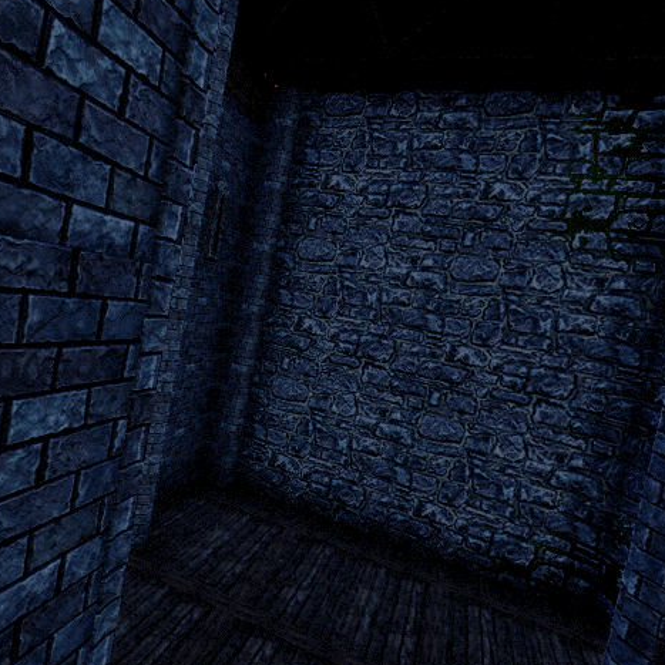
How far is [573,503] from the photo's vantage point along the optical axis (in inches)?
375

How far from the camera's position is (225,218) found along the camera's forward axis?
10066mm

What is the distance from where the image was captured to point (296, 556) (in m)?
8.99

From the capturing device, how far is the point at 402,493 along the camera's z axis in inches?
409

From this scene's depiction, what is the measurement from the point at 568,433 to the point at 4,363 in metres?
10.0

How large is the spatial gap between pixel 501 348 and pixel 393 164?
4.62m

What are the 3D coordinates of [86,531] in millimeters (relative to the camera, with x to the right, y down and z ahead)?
(-1128, 908, 1996)

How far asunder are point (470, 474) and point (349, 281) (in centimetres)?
490

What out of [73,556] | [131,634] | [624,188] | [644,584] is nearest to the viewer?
[73,556]

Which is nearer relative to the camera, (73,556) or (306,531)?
(73,556)

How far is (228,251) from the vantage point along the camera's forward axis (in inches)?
413

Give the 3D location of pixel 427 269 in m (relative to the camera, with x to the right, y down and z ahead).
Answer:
(2.03, -1.38, 10.17)

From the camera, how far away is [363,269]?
10531mm

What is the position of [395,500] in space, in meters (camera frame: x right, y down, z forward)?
(1.33, 3.72, 10.42)

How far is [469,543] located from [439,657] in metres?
3.13

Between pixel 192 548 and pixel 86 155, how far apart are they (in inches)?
332

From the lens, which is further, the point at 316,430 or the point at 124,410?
the point at 316,430

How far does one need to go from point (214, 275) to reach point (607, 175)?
321 inches

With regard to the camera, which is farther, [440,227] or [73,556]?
[440,227]

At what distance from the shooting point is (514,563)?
981cm

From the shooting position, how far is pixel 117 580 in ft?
7.53

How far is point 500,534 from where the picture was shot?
987 cm

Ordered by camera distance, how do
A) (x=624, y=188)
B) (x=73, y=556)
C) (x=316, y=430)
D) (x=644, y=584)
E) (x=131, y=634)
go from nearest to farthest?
(x=73, y=556)
(x=644, y=584)
(x=131, y=634)
(x=624, y=188)
(x=316, y=430)
